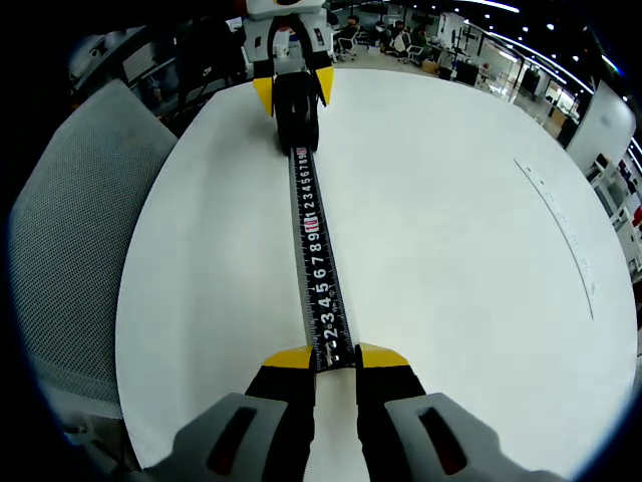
Question: Tell me the distance between the camera and the spot at (253, 172). Use centimeters. Return JSON.
Answer: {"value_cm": 21.4}

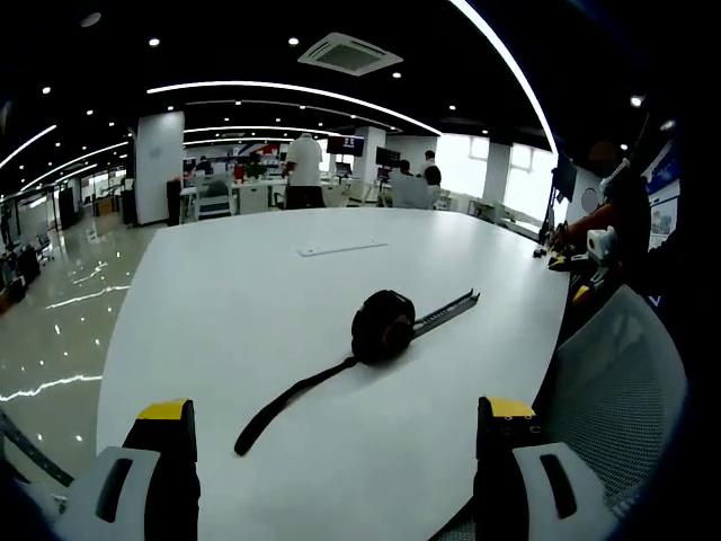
Question: Tell me the distance between the camera and the spot at (443, 153). Use centimeters. Return JSON.
Answer: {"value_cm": 558.2}

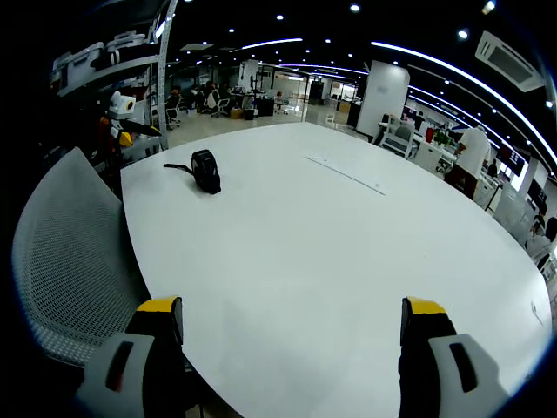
Question: Tell me the distance between the camera and the spot at (386, 347). Use centimeters. Return JSON.
Answer: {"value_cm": 17.8}

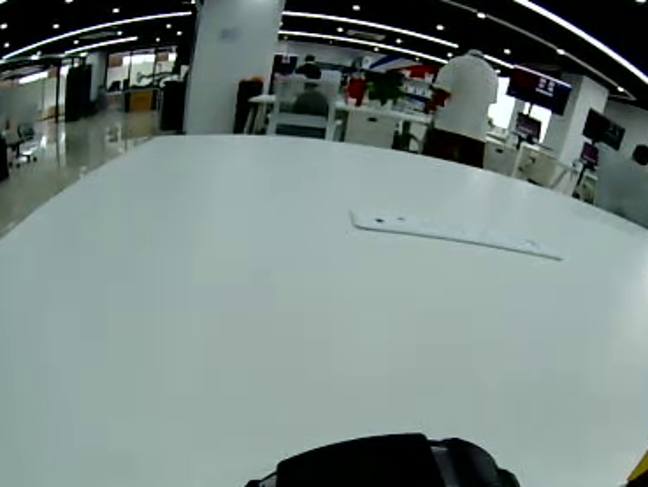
Question: Tell me the distance between the camera and the spot at (406, 204). Use centimeters. Return JSON.
Answer: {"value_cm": 48.1}

